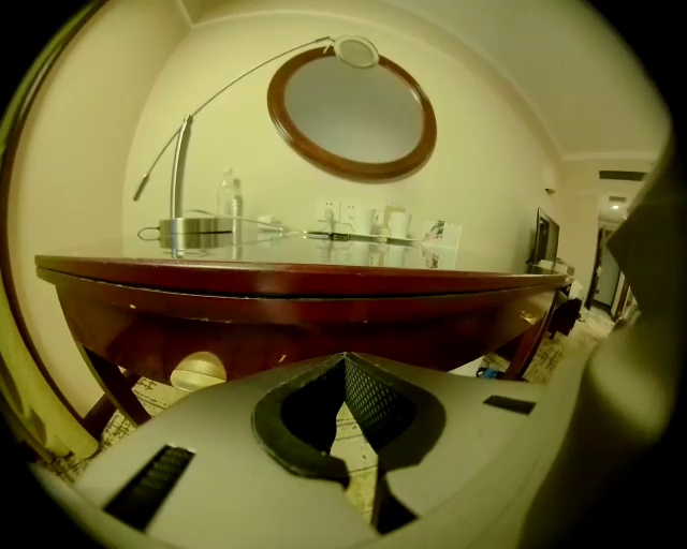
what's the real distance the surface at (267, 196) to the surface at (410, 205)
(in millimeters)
I get 600 mm.
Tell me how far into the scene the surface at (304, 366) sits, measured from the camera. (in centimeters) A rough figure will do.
Depth: 9 cm.
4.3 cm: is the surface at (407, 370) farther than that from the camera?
yes
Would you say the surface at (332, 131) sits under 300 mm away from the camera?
no
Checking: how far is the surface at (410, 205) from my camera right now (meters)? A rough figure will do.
0.66 m or so.
